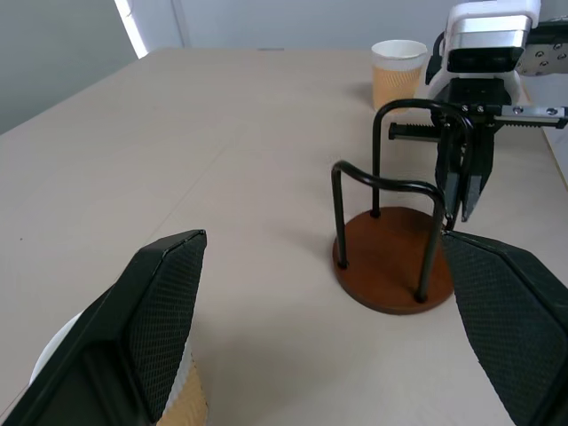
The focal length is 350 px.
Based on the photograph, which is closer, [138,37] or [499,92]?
[499,92]

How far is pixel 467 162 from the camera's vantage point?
0.802 feet

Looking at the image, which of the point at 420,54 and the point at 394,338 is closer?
the point at 394,338

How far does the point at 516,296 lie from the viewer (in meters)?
0.069

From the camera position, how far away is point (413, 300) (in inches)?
9.88

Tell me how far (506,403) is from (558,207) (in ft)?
1.059

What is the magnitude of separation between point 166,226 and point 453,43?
292mm

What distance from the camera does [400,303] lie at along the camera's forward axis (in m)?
0.250

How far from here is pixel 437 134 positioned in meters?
0.276

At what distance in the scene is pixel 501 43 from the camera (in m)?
0.209

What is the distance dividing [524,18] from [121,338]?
0.860ft

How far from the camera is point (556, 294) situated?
2.51 inches

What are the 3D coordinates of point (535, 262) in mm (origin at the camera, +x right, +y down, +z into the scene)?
(53, 10, 73)

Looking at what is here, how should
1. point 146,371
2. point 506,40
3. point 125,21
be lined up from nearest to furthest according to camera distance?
point 146,371 < point 506,40 < point 125,21

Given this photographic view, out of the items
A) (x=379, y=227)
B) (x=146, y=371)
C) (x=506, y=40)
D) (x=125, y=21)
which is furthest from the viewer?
(x=125, y=21)

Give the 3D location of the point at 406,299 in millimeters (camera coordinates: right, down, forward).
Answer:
(88, 61, 252)

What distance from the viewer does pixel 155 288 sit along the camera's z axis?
68 millimetres

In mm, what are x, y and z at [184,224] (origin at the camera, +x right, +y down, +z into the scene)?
(-102, 9, 357)

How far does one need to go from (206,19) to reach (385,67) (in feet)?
2.162

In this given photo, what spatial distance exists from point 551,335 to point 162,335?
0.237 feet

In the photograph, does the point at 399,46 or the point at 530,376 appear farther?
the point at 399,46

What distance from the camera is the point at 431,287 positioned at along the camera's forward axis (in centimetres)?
25.4

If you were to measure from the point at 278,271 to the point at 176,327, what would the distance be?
0.227 m
